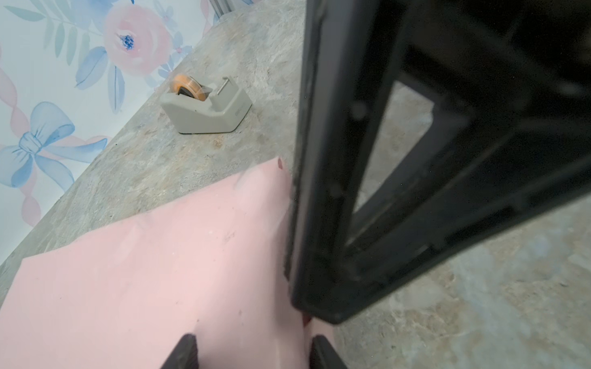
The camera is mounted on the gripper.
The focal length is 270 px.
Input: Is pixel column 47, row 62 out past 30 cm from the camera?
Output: yes
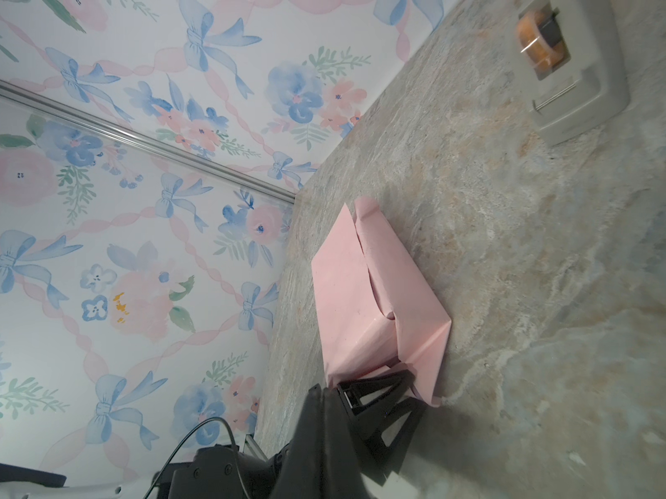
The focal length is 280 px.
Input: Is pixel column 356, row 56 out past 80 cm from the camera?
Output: no
